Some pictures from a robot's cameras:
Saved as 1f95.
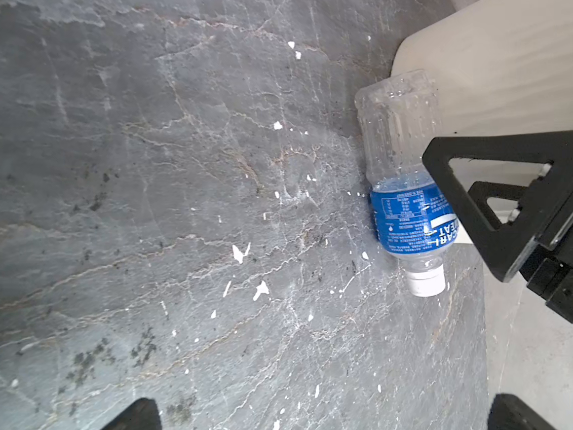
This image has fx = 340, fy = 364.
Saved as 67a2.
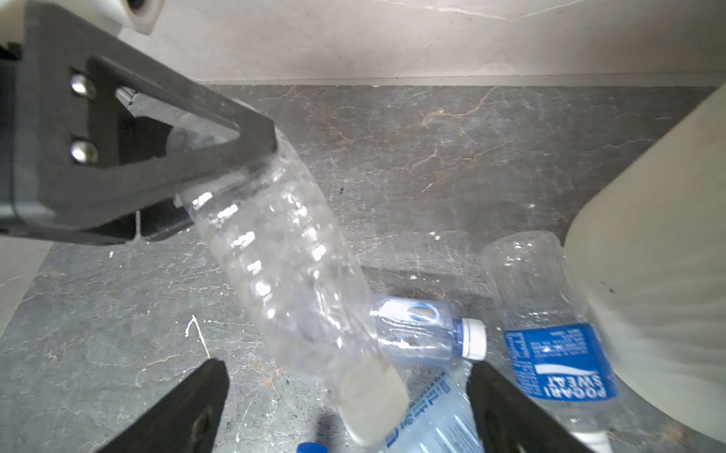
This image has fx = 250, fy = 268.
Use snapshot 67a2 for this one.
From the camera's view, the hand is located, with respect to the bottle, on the left.
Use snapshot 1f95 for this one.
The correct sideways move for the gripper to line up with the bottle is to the right.
